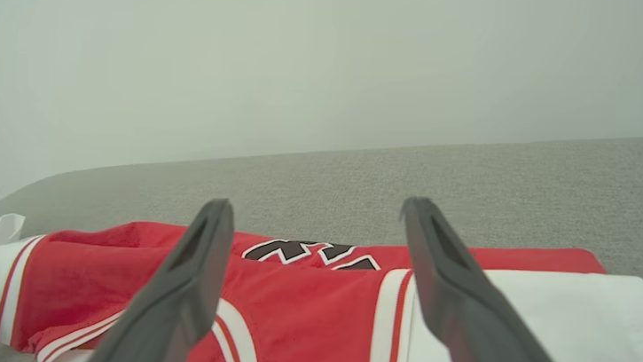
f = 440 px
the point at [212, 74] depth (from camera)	25.1 inches
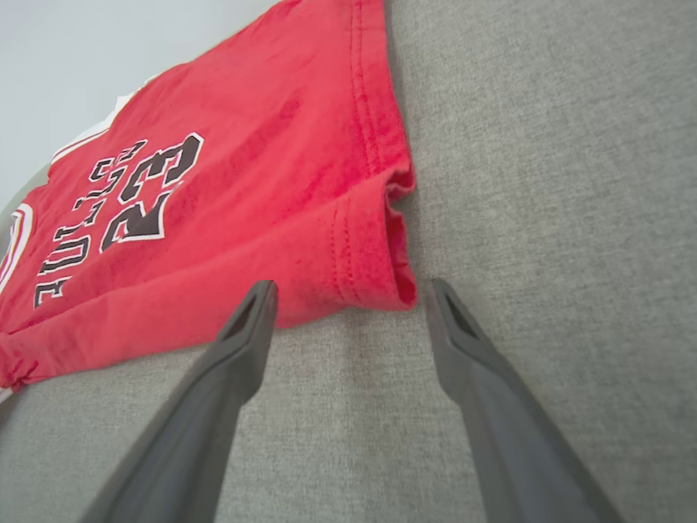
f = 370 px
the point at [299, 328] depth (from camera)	5.7 inches
